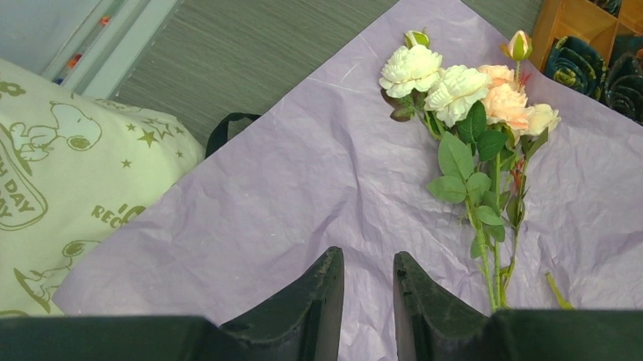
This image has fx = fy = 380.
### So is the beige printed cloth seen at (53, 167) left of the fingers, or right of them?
Left.

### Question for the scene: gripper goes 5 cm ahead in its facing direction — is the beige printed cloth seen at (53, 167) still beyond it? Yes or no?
Yes.

